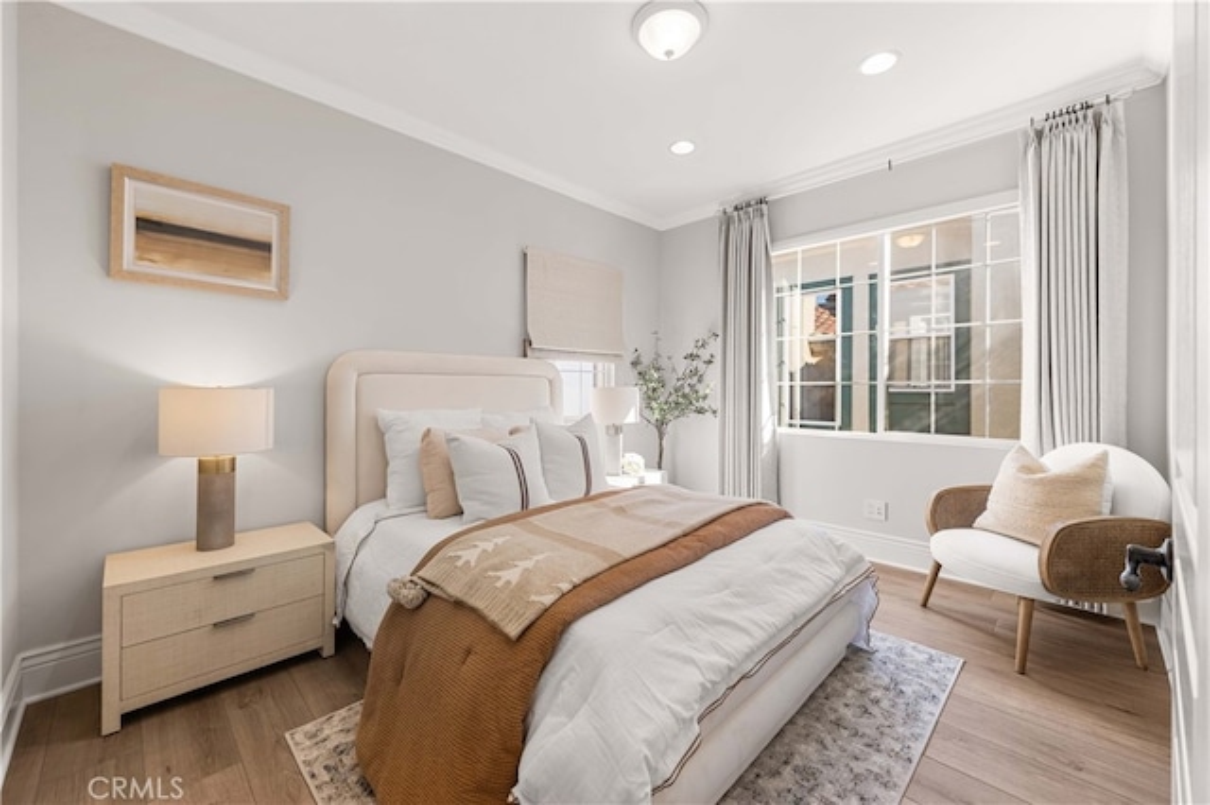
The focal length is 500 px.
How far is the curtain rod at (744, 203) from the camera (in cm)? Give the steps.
Edge pixels: (720, 211), (769, 201)
Physical span ≈ 39.0 cm
Apparent span = √((769 − 720)² + (211 − 201)²) = 50 px
Depth = focal length × physical span ÷ apparent span = 500 × 39.0 ÷ 50 = 390.0 cm
